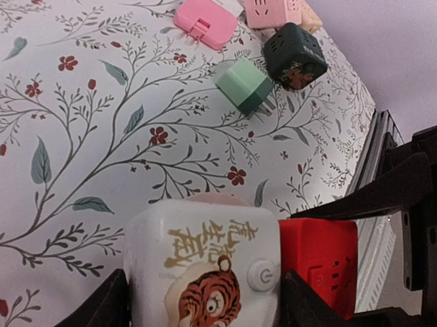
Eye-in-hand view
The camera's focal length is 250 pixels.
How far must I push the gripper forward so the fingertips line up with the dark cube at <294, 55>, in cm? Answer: about 20.6cm
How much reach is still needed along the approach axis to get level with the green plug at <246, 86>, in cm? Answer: about 16.0cm
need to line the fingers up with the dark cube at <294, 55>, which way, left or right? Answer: right
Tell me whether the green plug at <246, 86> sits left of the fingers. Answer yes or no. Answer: no
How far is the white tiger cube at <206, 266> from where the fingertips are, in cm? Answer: about 2.2cm
